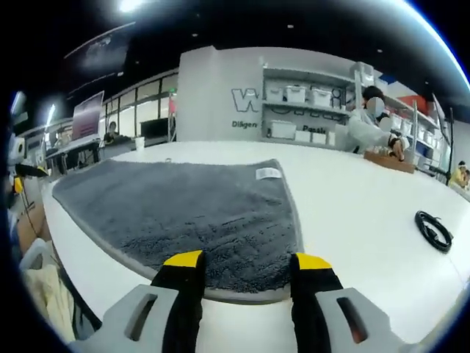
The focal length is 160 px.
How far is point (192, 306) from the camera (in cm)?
5.5
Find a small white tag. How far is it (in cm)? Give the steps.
Location: (263, 173)
Edges: (255, 174), (279, 172)
Span in the image = √((279 − 255)² + (174 − 172)²) = 24 px
Actual span ≈ 5.0 cm
Depth = focal length × actual span / span in the image = 160 × 5.0 / 24 = 33.3 cm
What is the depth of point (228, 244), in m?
0.128
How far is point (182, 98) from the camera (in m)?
2.494
